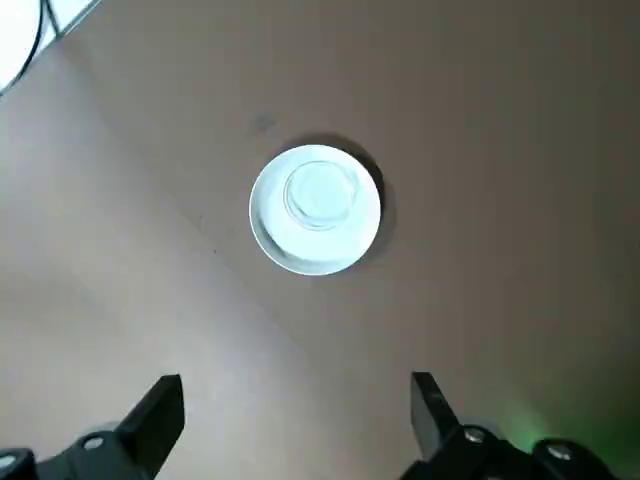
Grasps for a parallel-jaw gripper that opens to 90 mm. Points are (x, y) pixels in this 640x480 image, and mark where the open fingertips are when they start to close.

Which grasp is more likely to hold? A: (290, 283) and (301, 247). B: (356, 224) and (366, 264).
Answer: A

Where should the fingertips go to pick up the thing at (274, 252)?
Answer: [[356, 227], [380, 237]]

